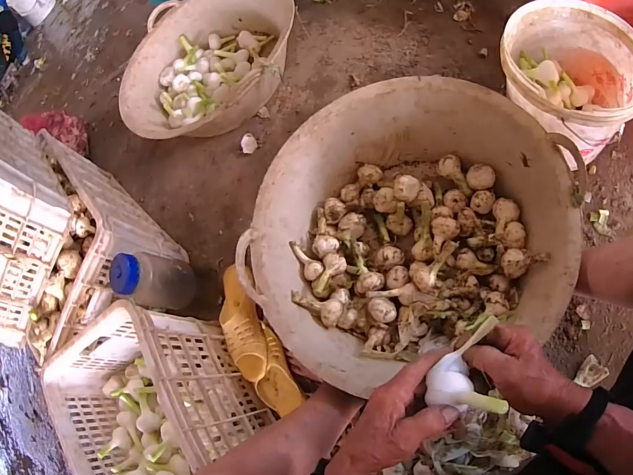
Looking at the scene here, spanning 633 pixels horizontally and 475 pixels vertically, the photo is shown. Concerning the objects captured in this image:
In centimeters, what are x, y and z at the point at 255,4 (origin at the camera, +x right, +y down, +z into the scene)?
(-20.7, -66.3, 98.0)

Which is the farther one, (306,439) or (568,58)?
(568,58)

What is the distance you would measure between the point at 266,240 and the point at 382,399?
1.247 ft

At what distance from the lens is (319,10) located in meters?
0.999

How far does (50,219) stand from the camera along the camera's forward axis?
60.4 centimetres

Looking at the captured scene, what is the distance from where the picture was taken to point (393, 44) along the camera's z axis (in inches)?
34.58

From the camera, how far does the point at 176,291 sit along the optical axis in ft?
2.359

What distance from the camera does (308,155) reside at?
0.698 m

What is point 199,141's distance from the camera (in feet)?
3.185

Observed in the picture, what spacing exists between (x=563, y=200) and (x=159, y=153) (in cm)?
101.4

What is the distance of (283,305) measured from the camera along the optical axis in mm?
631

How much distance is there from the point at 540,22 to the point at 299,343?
70.5 cm

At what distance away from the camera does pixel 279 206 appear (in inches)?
27.32

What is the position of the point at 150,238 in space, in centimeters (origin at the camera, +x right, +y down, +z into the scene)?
(-37.1, 1.0, 81.3)

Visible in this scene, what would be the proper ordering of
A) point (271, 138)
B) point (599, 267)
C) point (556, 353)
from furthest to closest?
1. point (271, 138)
2. point (556, 353)
3. point (599, 267)

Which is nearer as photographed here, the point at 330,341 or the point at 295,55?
the point at 330,341

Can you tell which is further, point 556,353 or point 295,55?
point 295,55

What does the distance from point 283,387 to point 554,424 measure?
1.777ft

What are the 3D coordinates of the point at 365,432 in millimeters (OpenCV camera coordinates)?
(37, 179, 324)

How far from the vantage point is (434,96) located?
0.637 metres

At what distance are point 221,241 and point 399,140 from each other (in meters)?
0.461

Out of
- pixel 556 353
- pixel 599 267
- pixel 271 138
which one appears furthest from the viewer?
pixel 271 138

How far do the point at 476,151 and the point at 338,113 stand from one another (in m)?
0.269
